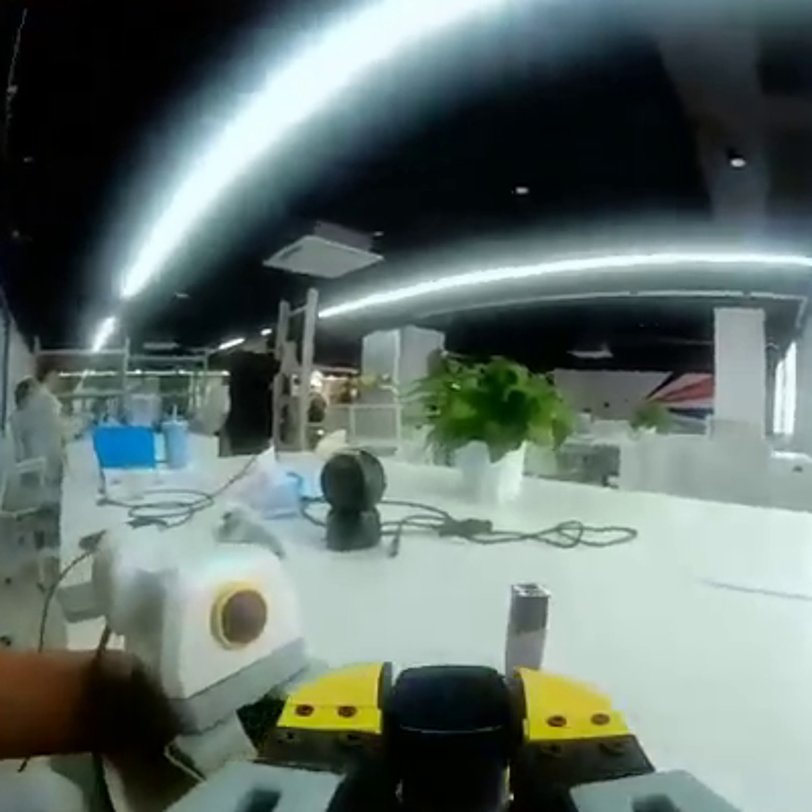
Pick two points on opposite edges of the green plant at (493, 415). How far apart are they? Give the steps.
Real size ≈ 22.3 cm
Edges: (493, 358), (493, 459)
Size in the image = 459 - 358 = 101 px
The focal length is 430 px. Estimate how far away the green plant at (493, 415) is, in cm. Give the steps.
Distance from the camera = focal length * real size / size in the image = 430 * 22.3 / 101 = 94.9 cm
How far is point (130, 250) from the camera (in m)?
2.85
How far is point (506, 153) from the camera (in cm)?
233.0
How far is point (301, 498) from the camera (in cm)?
76.5
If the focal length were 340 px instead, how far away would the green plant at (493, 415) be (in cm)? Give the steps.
Distance from the camera = focal length * real size / size in the image = 340 * 22.3 / 101 = 75.1 cm
